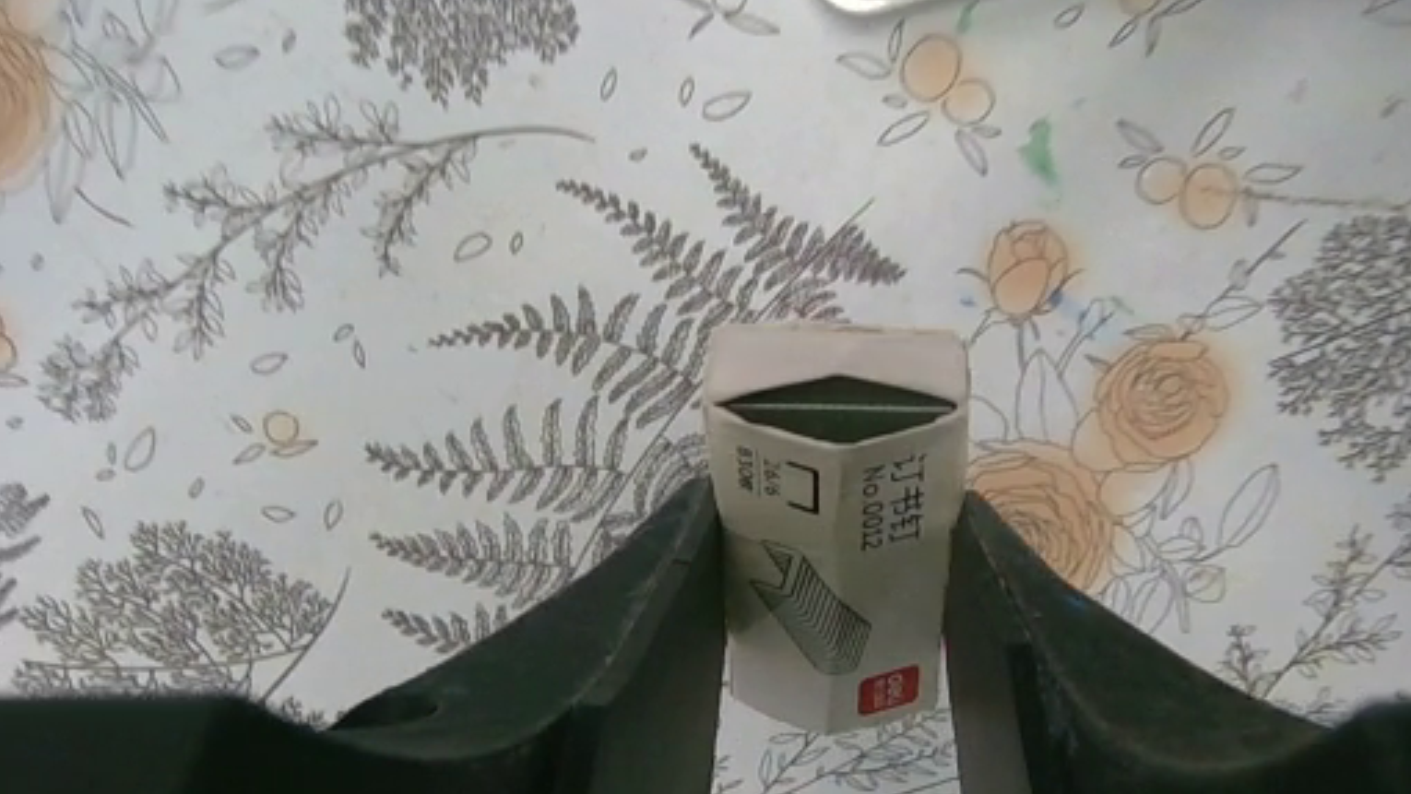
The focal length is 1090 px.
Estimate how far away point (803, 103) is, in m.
0.215
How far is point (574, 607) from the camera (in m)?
0.095
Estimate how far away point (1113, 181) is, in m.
0.216
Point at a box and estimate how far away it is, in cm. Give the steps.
Location: (834, 424)
Edge pixels: (726, 528), (950, 528)
Apparent size = 950 - 726 = 224 px
True size ≈ 2.6 cm
Depth = focal length · true size / apparent size = 1090 · 2.6 / 224 = 12.7 cm
